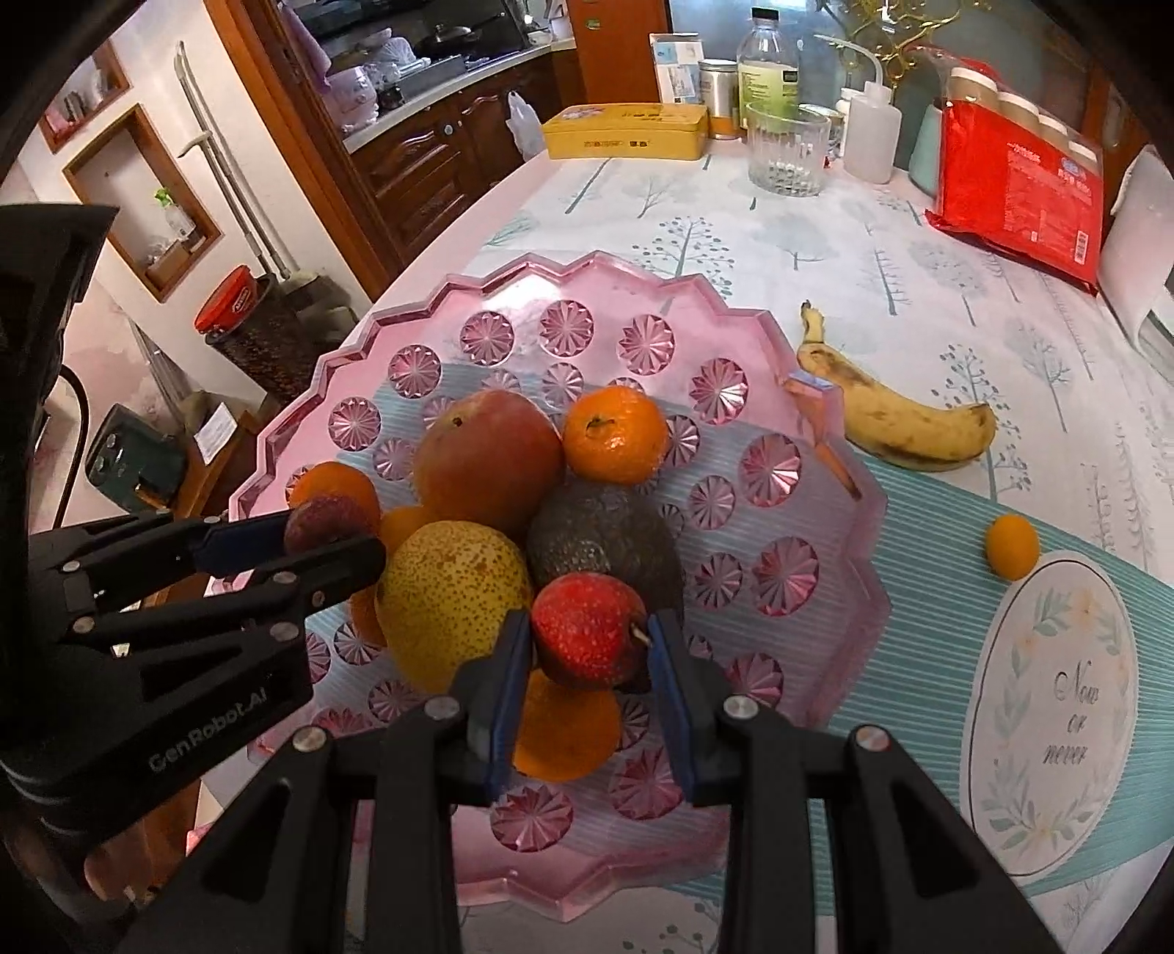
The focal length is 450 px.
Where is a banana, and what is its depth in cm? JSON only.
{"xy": [902, 432], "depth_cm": 18.1}
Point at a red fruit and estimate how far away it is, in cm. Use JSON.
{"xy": [585, 614], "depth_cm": 11.1}
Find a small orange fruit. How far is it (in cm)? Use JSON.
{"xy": [613, 432], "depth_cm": 17.5}
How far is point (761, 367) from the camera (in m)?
0.167
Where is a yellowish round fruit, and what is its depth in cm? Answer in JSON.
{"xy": [446, 591], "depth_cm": 13.3}
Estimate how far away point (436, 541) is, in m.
0.144
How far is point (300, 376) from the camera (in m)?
1.041
